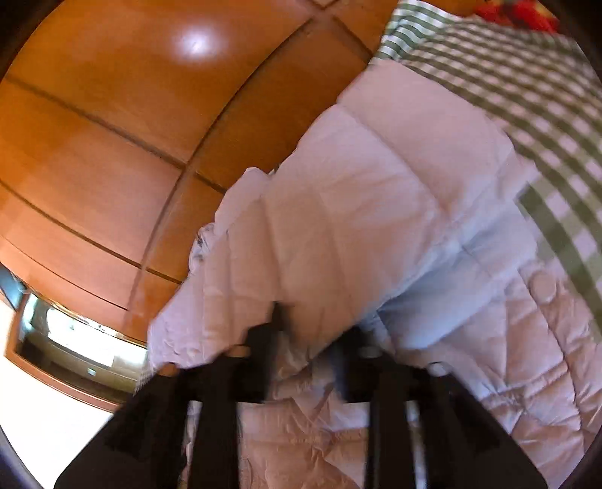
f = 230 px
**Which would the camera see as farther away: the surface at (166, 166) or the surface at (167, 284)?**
the surface at (167, 284)

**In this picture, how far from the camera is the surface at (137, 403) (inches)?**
approx. 1.8 in

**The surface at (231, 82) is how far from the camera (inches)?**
approx. 12.0 in

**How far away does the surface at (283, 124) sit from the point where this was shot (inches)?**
approx. 15.0 in

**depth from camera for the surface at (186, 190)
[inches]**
approx. 18.2 in

